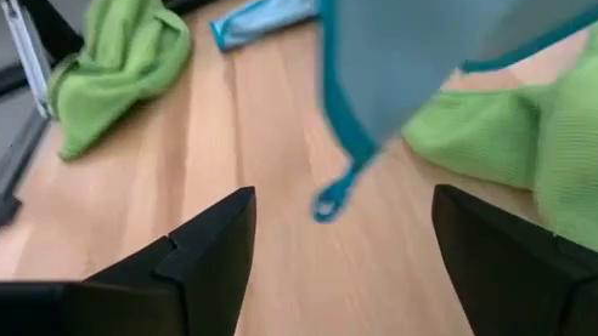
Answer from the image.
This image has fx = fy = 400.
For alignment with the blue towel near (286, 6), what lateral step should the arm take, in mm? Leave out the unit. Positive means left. +31
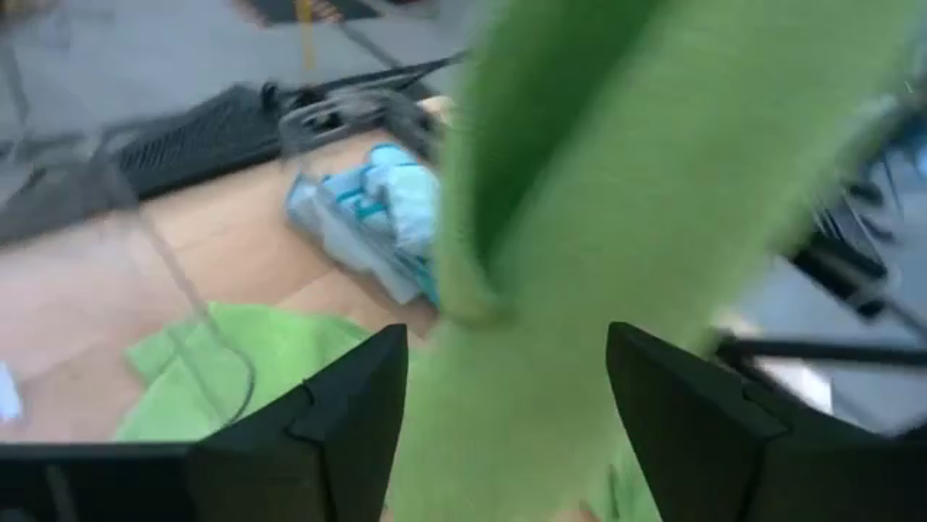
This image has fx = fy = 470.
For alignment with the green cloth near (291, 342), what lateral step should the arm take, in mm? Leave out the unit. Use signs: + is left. +144
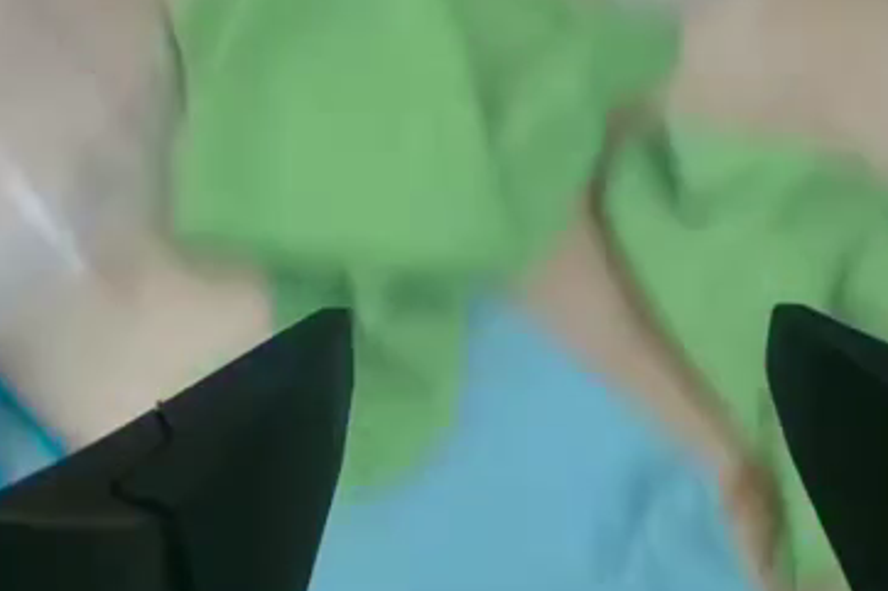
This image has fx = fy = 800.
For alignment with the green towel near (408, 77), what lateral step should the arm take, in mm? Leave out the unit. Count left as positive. +46
